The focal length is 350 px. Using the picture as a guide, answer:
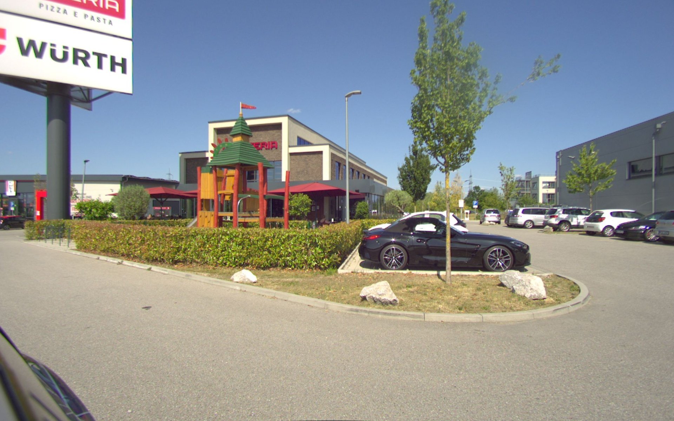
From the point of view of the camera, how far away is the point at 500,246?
8.28 m

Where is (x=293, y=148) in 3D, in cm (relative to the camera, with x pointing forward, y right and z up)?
(2940, -316, 495)

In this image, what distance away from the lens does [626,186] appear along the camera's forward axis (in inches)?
921

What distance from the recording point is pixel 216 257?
360 inches

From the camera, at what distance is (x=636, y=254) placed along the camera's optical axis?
36.9 ft

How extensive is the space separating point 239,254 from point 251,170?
545 centimetres

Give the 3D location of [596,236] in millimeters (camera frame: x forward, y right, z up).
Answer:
(19653, 14865, -1463)

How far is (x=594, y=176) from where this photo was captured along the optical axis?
21.0 m

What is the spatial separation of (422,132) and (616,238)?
672 inches

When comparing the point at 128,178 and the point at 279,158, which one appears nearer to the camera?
the point at 279,158

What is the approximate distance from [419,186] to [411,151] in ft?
8.25

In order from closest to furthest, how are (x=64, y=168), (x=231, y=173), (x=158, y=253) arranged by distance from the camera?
(x=158, y=253)
(x=231, y=173)
(x=64, y=168)

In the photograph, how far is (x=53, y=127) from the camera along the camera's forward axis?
2189 cm

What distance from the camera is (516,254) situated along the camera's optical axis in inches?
323

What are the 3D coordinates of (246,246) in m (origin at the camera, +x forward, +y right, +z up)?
(9.07, -2.20, -0.94)

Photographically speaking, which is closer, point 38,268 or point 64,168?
point 38,268

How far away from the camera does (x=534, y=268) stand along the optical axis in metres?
8.92

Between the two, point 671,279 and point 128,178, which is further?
point 128,178

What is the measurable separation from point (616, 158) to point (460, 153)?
24858 mm

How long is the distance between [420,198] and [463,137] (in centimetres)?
1741

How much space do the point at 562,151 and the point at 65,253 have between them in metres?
36.7

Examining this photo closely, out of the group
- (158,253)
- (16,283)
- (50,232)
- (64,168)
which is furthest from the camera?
(64,168)

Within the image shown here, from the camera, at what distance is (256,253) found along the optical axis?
9034mm
